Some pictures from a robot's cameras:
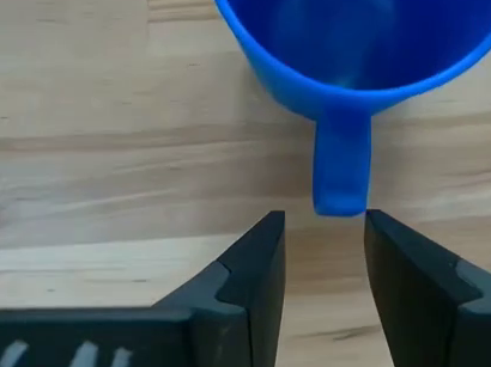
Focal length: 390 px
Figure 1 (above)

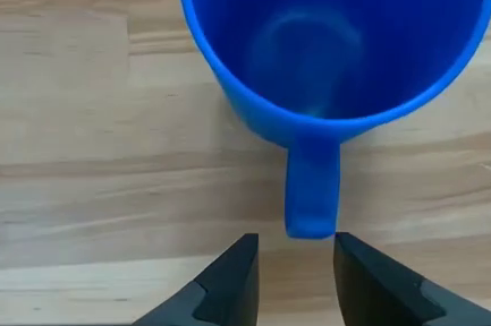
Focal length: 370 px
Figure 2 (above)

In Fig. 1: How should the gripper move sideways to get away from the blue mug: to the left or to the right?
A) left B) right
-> A) left
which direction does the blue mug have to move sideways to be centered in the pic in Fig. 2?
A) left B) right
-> A) left
